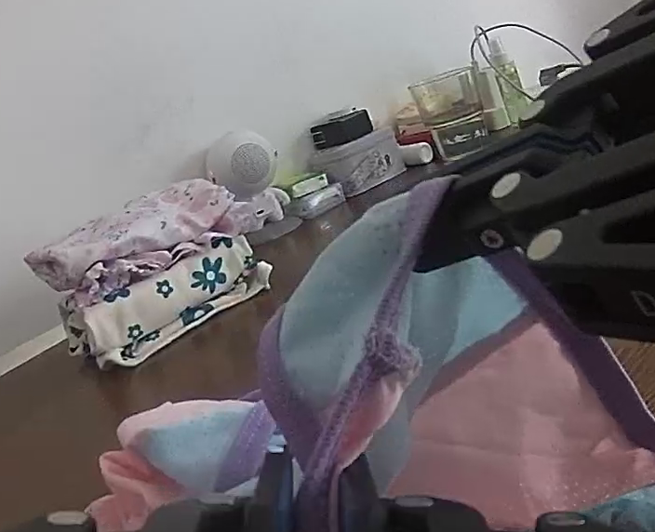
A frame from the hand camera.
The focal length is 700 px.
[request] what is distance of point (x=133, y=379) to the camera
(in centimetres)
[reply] ~52.1 cm
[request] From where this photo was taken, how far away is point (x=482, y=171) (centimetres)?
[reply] ~15.0 cm
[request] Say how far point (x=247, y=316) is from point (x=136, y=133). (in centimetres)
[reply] ~34.1 cm
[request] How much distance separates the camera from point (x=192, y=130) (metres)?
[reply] ~0.827 m
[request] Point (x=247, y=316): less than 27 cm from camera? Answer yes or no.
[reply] No
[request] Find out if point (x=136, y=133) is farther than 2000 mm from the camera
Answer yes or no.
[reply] No
